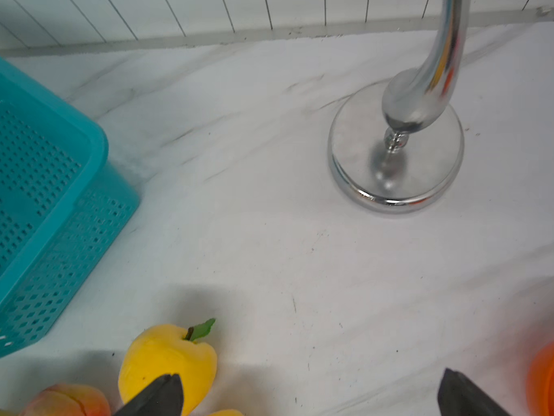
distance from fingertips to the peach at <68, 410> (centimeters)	27.6
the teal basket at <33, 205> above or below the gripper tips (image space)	above
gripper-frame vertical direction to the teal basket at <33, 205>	down
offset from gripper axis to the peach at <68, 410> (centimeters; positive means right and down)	-21.4, +15.1
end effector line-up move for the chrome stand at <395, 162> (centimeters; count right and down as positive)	+9.0, -2.2
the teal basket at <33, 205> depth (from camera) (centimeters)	34.4
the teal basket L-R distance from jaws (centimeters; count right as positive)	-35.0
